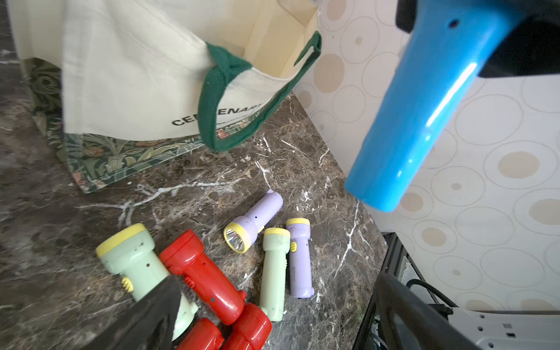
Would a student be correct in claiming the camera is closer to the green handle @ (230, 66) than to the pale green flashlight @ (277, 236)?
yes
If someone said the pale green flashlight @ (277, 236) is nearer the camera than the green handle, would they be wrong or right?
wrong
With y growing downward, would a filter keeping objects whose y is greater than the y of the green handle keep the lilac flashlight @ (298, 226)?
yes
